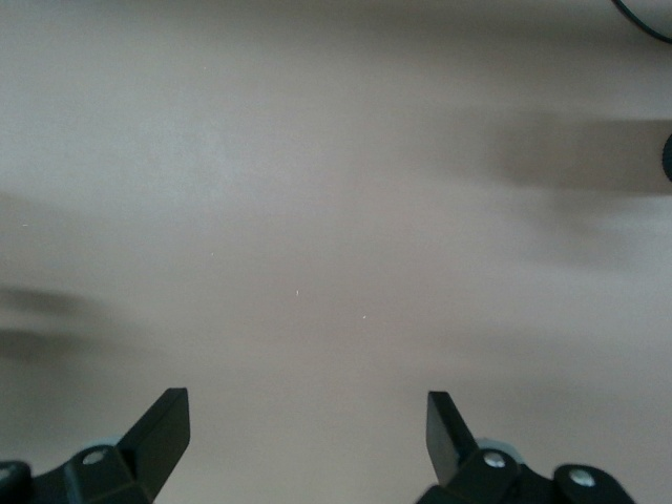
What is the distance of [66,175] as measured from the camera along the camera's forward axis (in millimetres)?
563

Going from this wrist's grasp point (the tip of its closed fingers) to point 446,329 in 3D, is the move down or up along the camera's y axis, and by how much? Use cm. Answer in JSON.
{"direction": "down", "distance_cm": 4.3}

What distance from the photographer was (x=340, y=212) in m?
0.546

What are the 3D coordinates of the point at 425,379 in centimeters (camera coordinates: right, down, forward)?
(11.9, 17.3, 55.6)

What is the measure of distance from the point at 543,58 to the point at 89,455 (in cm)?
60.8

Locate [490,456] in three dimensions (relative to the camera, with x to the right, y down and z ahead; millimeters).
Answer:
(39, 52, 103)

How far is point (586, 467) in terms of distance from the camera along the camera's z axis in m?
0.099

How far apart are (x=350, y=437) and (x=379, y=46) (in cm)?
53.1

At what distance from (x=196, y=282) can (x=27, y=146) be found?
305mm

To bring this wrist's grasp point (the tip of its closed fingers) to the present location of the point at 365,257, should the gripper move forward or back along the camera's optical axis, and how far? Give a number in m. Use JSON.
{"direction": "forward", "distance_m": 0.385}

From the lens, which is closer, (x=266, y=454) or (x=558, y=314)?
(x=558, y=314)

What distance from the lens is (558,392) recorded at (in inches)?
21.53

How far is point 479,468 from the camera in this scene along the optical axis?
0.332 ft

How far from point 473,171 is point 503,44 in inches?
6.54

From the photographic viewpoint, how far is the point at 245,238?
55.6 cm

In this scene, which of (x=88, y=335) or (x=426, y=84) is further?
(x=88, y=335)

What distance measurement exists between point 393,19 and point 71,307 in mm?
594

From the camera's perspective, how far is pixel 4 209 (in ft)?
1.874

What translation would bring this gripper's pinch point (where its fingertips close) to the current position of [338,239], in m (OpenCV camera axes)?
(0.011, -0.078, 0.385)

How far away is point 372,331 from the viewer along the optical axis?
0.555 metres

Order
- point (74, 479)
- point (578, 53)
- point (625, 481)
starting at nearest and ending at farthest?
point (74, 479) → point (578, 53) → point (625, 481)

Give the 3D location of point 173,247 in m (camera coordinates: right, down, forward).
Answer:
(-0.229, -0.009, 0.562)

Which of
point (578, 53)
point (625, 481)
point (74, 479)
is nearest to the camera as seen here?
point (74, 479)

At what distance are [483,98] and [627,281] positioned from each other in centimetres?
30.8

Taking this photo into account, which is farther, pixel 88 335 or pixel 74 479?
pixel 88 335

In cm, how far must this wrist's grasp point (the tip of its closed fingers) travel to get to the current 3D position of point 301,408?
43.7

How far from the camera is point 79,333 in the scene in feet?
1.900
